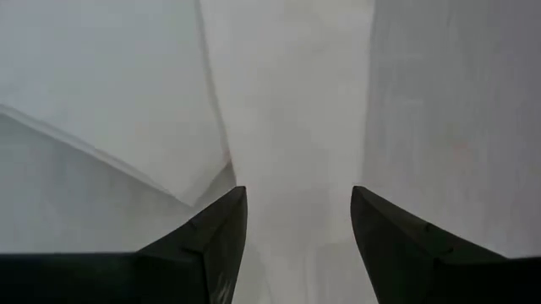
Which is at a greater distance from the camera, the spot at pixel (x=396, y=179) or the spot at pixel (x=266, y=35)? Format: JSON
=> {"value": "spot at pixel (x=396, y=179)"}
Estimate how far from the lens the spot at pixel (x=7, y=183) is. (Unit: millimeters) Format: JSON
=> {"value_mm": 121}
If I'm looking through this camera, how far away is the spot at pixel (x=230, y=145), in millimeters? Format: JSON
=> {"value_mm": 146}
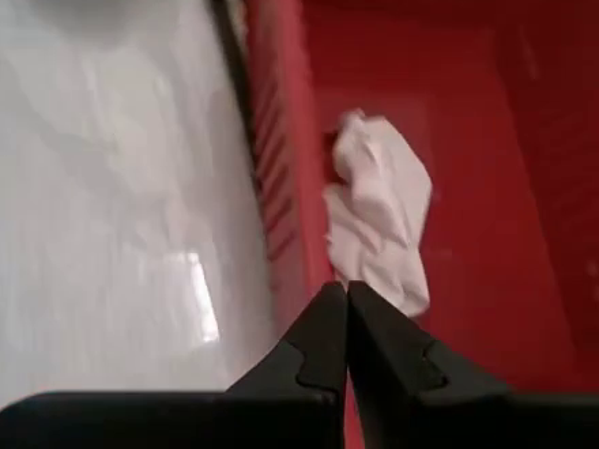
Which is at a greater distance from the camera, the spot at pixel (x=59, y=231) or the spot at pixel (x=345, y=335)? Format: JSON
=> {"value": "spot at pixel (x=59, y=231)"}
Estimate how far from the lens the spot at pixel (x=244, y=350) is. (Unit: millimeters) Format: JSON
=> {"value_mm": 478}
If I'm looking through this camera, how far away is the spot at pixel (x=214, y=373), in millimeters? Format: JSON
=> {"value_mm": 463}
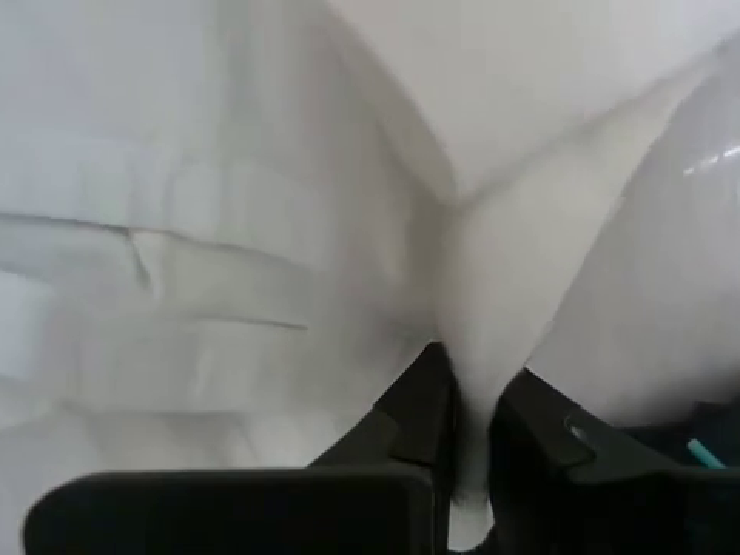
Estimate how far from the lens the spot at pixel (x=151, y=193) is. (Unit: millimeters) Format: JSON
=> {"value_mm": 119}
If I'm looking through this camera, how far away is the spot at pixel (x=569, y=196), in millimeters? Format: JSON
=> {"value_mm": 127}
